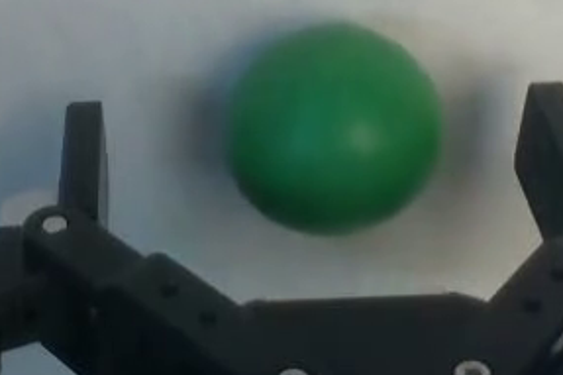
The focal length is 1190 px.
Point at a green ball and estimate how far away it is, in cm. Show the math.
Position in the image: (336, 126)
Opposite edges: (226, 127), (442, 127)
Size in pixels = 442 - 226 = 216 px
Actual size: about 4.3 cm
Depth = focal length * actual size / size in pixels = 1190 * 4.3 / 216 = 23.7 cm
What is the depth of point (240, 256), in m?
0.298
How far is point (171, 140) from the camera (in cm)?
27.6
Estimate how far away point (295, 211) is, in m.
0.242
